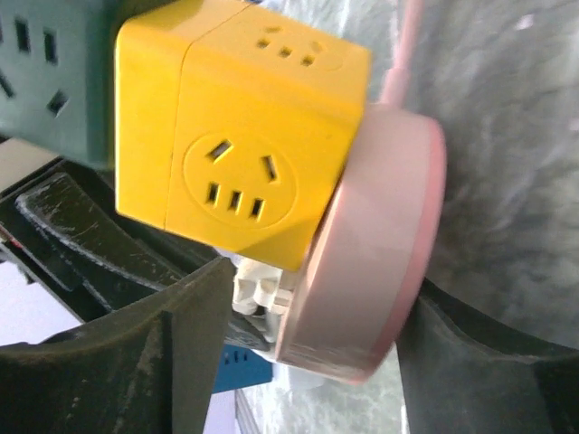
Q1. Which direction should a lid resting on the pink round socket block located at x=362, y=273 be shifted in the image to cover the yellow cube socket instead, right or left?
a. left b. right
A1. a.

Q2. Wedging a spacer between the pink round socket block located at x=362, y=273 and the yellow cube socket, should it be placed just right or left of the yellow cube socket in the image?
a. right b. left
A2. a.

